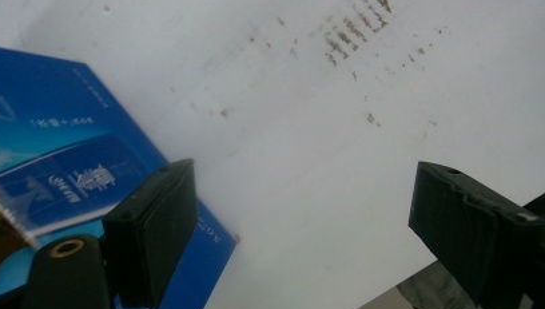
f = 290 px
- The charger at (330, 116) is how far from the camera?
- I can't spot any charger.
- In this image, which is closer: the blue box at (59, 162) or pixel (362, 117)?
- The blue box at (59, 162)
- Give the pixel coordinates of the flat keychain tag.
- There isn't a flat keychain tag in this view.
